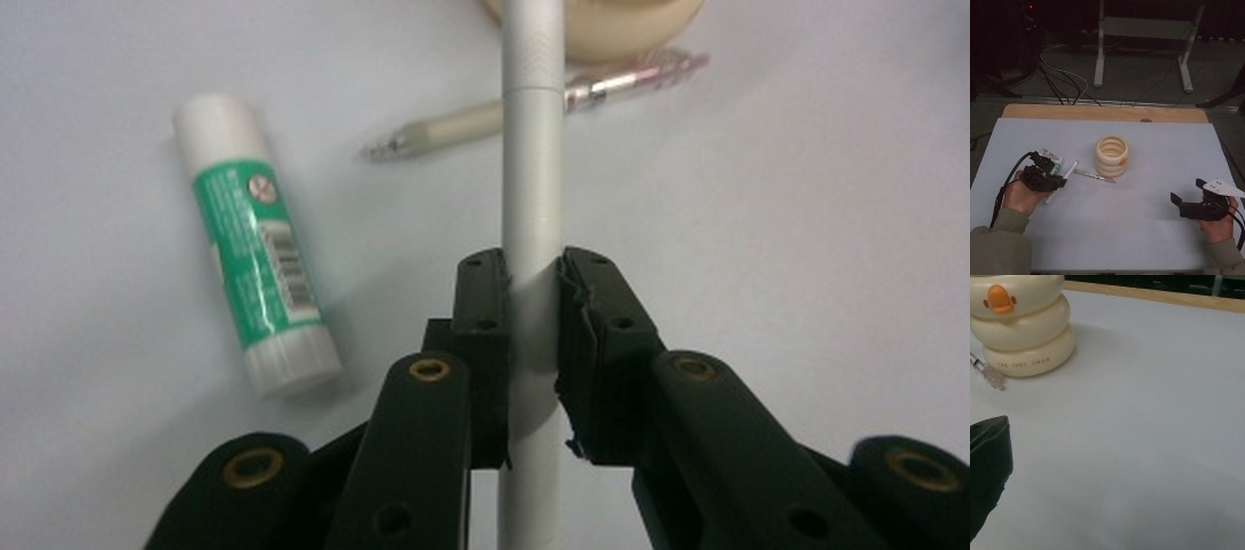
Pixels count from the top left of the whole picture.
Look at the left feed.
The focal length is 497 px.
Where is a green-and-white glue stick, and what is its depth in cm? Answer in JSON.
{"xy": [252, 246], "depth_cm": 14.3}
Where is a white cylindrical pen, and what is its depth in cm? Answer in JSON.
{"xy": [532, 138], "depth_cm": 8.5}
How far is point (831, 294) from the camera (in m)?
0.195
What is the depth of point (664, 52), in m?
0.206
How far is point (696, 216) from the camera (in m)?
0.195
